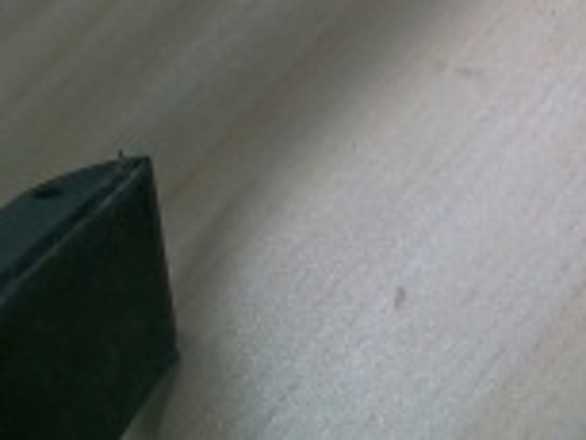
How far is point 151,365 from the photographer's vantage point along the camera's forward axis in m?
0.093

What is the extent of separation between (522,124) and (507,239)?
0.016 metres

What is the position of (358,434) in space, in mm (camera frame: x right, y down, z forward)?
(8, 24, 95)

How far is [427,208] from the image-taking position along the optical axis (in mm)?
103

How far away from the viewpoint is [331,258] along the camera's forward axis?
0.103m

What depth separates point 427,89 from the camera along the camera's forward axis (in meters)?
0.109

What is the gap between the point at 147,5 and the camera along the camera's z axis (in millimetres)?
122

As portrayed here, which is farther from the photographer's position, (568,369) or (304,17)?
(304,17)

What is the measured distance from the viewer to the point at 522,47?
0.108 metres

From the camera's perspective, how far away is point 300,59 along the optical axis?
11.4 centimetres

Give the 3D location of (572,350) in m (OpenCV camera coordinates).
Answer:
(0.032, 0.015, 0.093)

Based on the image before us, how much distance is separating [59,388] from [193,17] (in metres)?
0.064

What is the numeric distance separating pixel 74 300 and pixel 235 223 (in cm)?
3.6

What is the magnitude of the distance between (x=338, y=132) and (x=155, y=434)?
0.136 feet

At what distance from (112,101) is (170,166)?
1.3 centimetres

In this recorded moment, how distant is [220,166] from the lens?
0.111 m

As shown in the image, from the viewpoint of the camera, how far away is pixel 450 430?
0.305 feet

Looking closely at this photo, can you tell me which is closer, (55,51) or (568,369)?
(568,369)

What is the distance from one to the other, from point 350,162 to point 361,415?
0.031 metres

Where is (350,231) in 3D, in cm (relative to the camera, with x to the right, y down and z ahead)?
(0.7, 0.1, 10.4)
